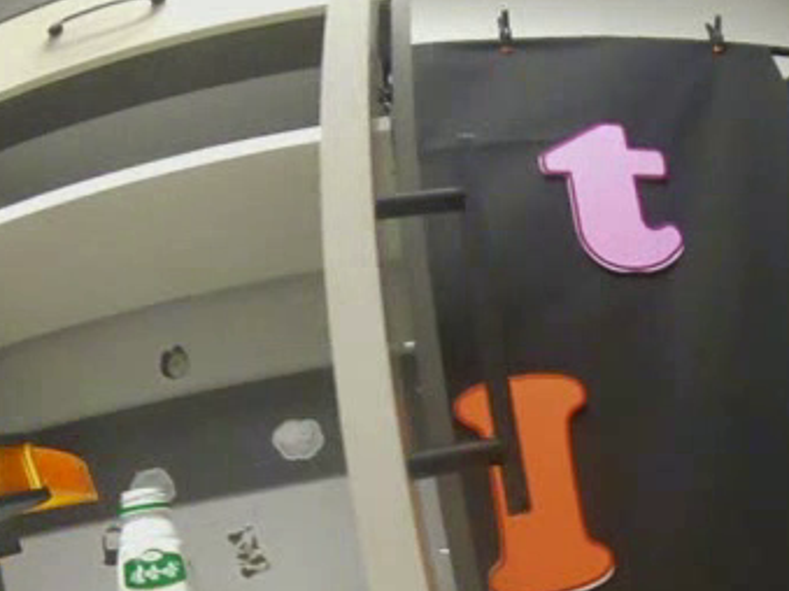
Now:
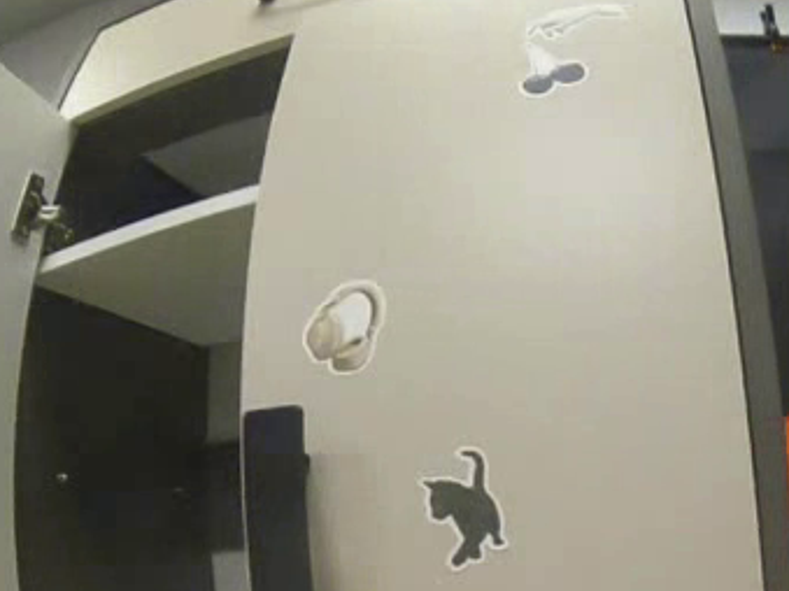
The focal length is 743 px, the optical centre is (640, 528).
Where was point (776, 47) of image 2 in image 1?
[506, 50]
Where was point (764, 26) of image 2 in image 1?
[499, 31]
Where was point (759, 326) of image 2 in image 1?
[422, 274]
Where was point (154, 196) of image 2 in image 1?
out of view
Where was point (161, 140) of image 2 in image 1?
out of view
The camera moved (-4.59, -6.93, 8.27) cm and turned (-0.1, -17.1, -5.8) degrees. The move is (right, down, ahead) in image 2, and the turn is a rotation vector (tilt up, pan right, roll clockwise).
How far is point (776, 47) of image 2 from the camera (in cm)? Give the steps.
Same point in image 1: (506, 50)
Lens distortion: too large to triangulate
Depth ~ 87.2 cm
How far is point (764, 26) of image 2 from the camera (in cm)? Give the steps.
Same point in image 1: (499, 31)
Lens distortion: too large to triangulate
Depth ~ 89.4 cm
